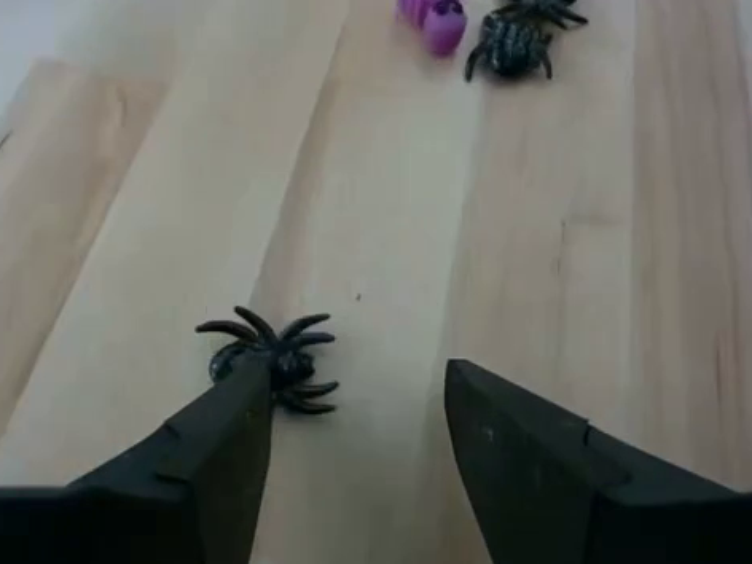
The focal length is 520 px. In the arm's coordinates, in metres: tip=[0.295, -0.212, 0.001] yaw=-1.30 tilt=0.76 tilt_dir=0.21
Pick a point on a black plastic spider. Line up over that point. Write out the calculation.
Black plastic spider: at (293, 368)
Where the gripper would land: (356, 390)
Offset right in the image ≈ -0.014 m
Offset up in the image ≈ 0.005 m
Image right, in the arm's axes = (cos(yaw), sin(yaw)) = (cos(-1.30), sin(-1.30)) = (0.267, -0.964)
Image up, in the arm's axes = (-sin(yaw), cos(yaw)) = (0.964, 0.267)
Move = offset right × image right + offset up × image up = -0.014 × (0.267, -0.964) + 0.005 × (0.964, 0.267) = (0.001, 0.015) m
Target = tip + move = (0.295, -0.212) + (0.001, 0.015) = (0.296, -0.197) m
Length of the move = √(0.001² + 0.015²) = 0.015 m
Already lined up (within 0.02 m)? 0.015 < 0.02, so yes
